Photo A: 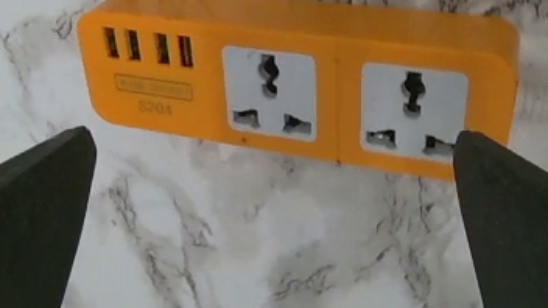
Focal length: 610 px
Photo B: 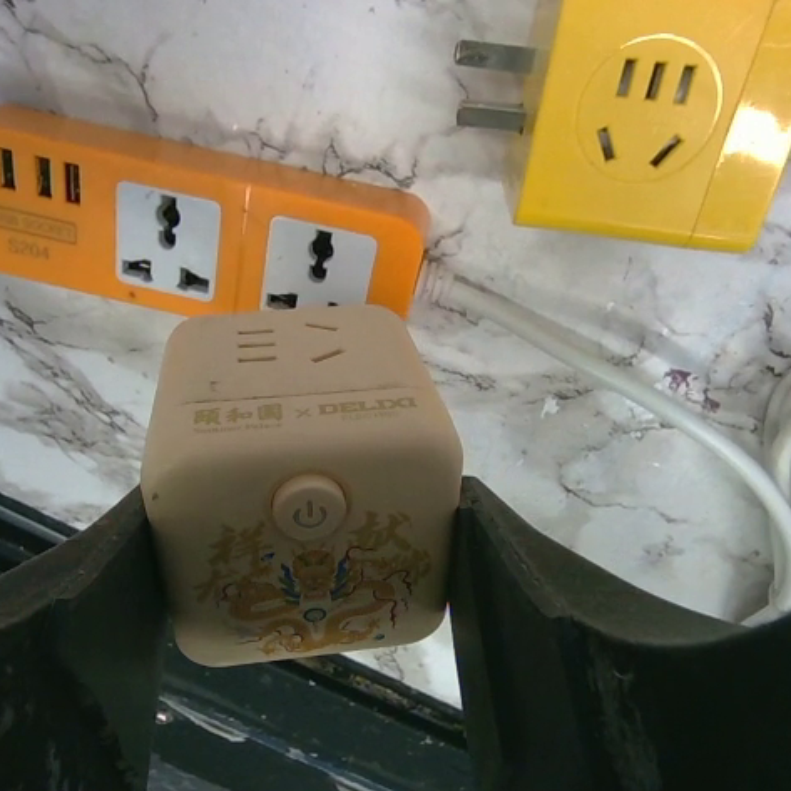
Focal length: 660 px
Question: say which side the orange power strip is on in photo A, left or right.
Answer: Right.

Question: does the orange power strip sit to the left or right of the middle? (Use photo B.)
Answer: Left.

